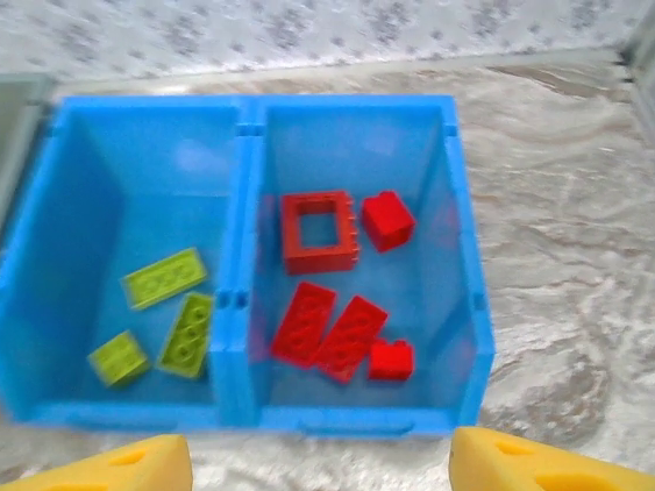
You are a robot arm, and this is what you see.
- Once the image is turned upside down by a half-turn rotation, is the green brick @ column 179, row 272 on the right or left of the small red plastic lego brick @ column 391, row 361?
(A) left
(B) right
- (B) right
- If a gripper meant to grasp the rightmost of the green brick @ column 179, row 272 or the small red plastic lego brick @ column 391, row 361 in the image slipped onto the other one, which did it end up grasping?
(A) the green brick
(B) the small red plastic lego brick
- (A) the green brick
